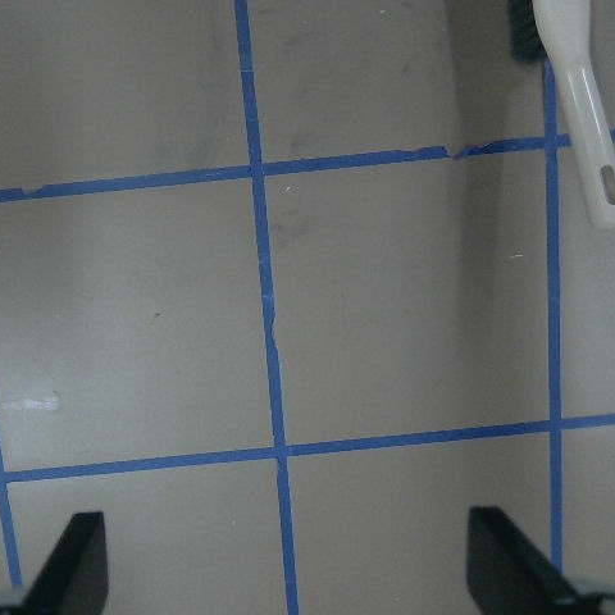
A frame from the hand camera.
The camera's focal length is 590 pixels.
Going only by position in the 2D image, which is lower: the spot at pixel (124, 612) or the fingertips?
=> The spot at pixel (124, 612).
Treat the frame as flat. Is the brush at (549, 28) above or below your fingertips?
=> Above.
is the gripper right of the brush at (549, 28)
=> No.
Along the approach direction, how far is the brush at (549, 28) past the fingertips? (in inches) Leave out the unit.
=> 10.8
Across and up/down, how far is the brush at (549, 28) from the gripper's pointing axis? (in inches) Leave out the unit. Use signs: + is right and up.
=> [8.0, 9.0]
